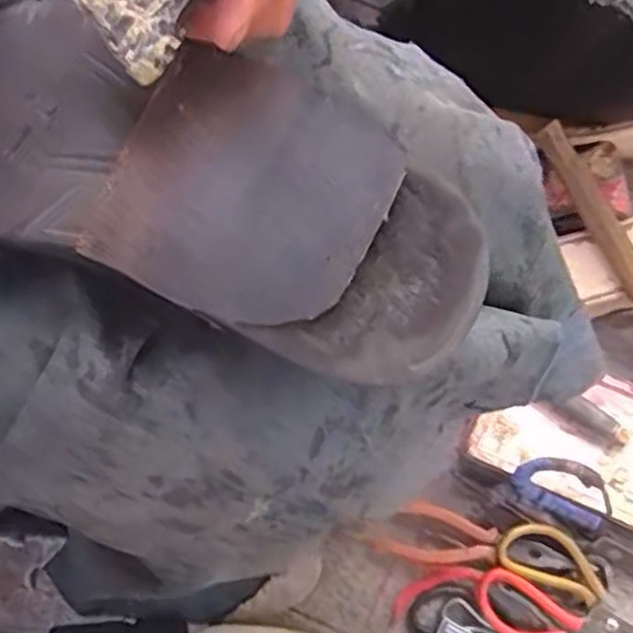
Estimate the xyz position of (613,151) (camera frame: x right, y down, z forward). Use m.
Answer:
(0.272, -0.151, 0.664)

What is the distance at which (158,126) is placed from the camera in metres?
0.256

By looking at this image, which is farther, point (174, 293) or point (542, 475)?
point (542, 475)

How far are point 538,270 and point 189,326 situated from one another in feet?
0.503

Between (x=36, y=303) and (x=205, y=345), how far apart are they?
67 millimetres

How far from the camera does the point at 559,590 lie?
603 millimetres

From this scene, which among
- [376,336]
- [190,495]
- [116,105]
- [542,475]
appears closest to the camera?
[376,336]

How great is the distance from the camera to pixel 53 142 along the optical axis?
0.265 meters

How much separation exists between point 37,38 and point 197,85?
0.242ft

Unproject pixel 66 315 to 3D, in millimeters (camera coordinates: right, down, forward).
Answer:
(-94, 0, 276)

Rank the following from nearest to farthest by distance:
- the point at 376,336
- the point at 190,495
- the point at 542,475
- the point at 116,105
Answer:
the point at 376,336
the point at 116,105
the point at 190,495
the point at 542,475

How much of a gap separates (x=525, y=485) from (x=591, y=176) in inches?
11.13

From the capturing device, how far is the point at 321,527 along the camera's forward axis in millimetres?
324

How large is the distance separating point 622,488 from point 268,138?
1.609ft

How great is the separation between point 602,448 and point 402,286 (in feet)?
1.464

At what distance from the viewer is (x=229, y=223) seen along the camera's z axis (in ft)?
0.802

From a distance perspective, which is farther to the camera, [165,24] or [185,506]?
[185,506]

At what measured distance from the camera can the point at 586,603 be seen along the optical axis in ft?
1.972

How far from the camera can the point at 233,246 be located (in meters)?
0.242

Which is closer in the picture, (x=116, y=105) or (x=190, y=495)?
(x=116, y=105)

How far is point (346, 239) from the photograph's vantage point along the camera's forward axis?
238 millimetres

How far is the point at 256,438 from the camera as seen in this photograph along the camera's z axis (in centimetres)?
27.8

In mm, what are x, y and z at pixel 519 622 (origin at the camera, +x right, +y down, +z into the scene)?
(173, 260, 601)
